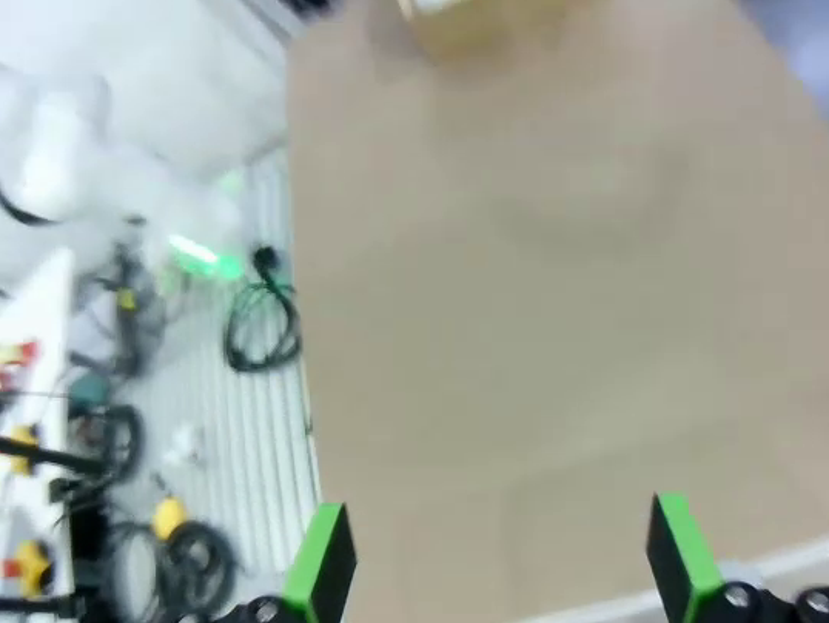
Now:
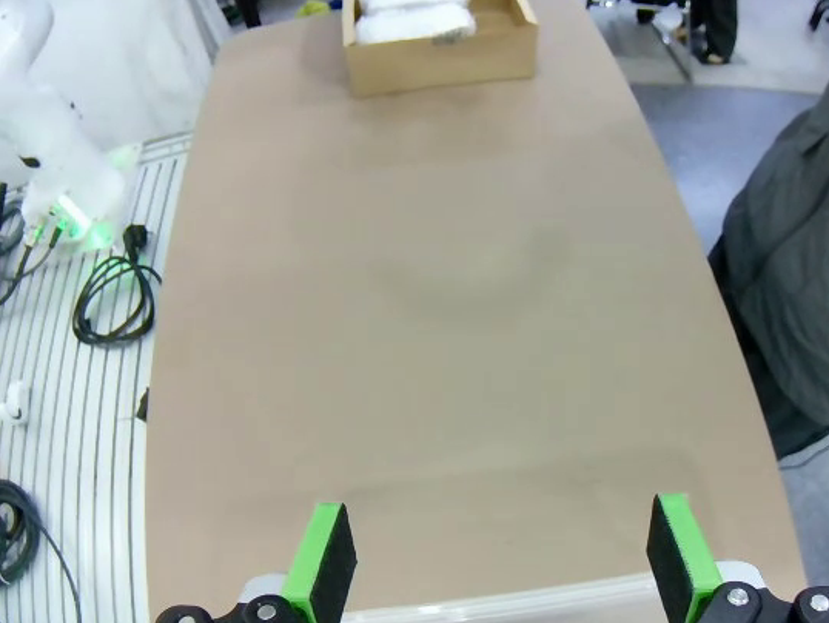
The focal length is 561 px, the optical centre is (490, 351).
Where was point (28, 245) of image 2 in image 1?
[162, 296]
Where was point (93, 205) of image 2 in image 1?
[213, 241]
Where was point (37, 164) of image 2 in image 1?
[143, 221]
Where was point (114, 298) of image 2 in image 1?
[262, 323]
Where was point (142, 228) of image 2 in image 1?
[269, 249]
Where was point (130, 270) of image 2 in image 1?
[270, 293]
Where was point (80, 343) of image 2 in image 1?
[239, 373]
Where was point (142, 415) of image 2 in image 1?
[311, 430]
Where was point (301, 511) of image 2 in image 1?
[480, 506]
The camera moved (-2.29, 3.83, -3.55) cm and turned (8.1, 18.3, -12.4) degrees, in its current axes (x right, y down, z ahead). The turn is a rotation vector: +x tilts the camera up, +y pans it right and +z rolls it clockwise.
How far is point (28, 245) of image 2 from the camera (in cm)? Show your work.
In image 1: (162, 296)
Lens distortion: too large to triangulate
Depth by eye ≈ 66.3 cm
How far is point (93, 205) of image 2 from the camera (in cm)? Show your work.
In image 1: (213, 241)
Lens distortion: too large to triangulate
Depth by eye ≈ 72.0 cm
